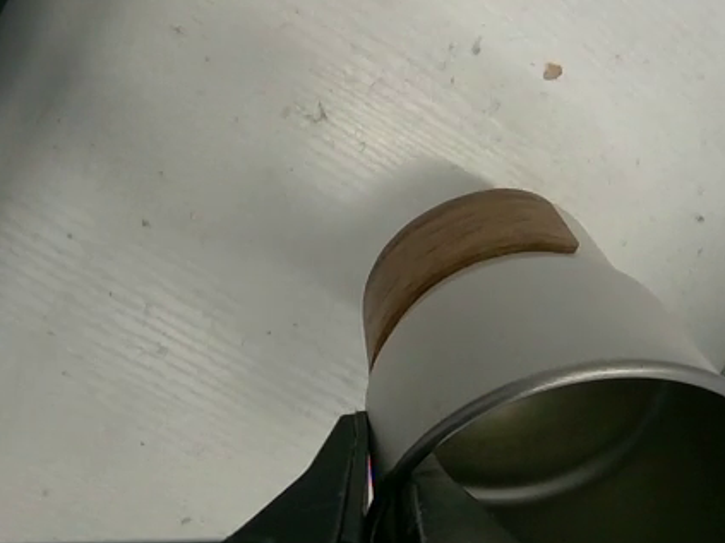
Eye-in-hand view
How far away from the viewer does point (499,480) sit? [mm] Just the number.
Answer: 153
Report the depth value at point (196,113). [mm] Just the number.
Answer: 185
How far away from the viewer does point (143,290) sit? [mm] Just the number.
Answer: 196
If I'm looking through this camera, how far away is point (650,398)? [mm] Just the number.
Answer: 151
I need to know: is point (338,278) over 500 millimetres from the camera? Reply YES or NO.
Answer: NO
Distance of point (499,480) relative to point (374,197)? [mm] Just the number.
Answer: 88
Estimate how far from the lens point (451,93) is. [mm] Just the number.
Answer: 193
